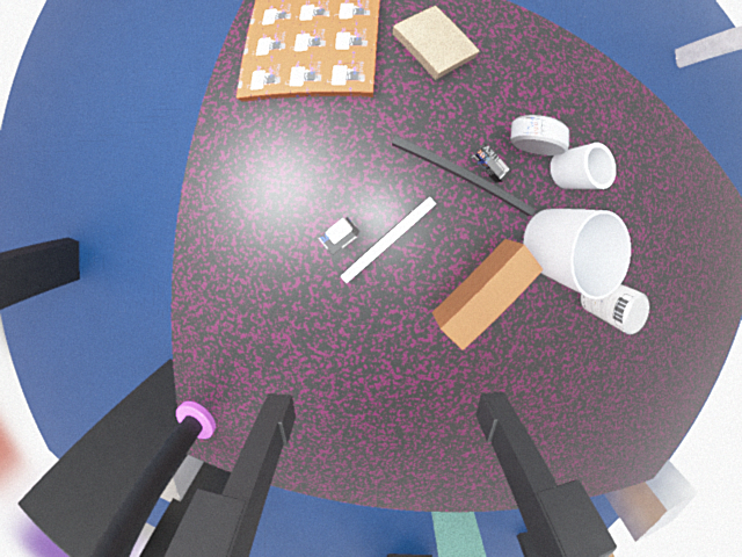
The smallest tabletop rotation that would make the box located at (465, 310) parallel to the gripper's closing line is 47°.
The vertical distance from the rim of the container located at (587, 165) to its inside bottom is 8.8 centimetres.
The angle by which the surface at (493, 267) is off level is 89°.
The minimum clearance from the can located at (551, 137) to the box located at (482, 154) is 3.3 centimetres.
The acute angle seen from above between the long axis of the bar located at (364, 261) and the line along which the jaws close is 42°.
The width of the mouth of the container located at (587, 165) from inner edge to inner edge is 5.4 centimetres.
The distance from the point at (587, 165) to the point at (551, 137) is 6.4 centimetres.
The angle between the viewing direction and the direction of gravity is 14°.
